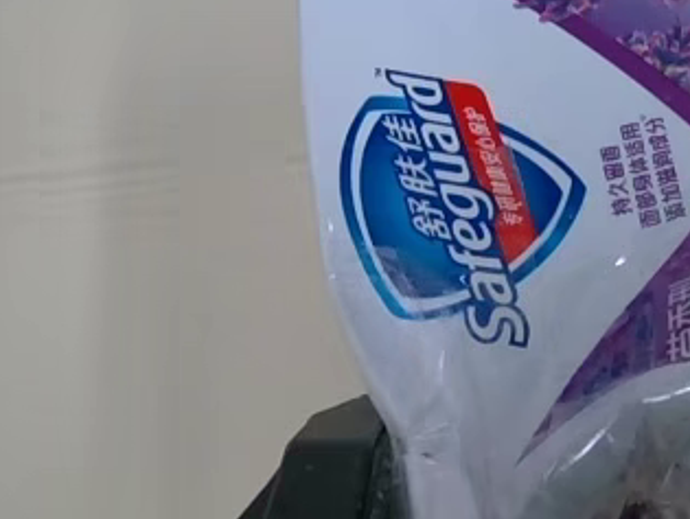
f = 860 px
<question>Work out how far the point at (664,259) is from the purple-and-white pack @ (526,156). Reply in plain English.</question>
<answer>It's about 0.8 inches.</answer>
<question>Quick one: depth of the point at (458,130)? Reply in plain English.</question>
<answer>Somewhere near 3.8 inches.</answer>
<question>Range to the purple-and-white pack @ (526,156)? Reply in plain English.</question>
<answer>Roughly 3.7 inches.</answer>
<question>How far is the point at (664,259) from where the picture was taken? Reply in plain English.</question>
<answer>It's 3.4 inches away.</answer>
